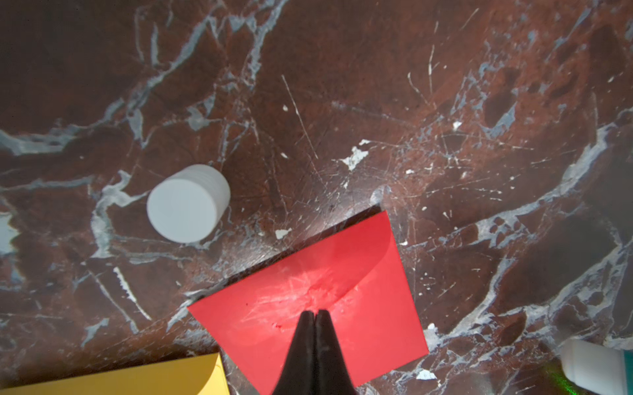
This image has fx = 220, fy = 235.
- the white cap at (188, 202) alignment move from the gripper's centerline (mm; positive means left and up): (+45, +51)
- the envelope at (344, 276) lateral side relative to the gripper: right
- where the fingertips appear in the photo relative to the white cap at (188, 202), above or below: below
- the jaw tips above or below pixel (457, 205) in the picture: below
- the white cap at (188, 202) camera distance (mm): 79
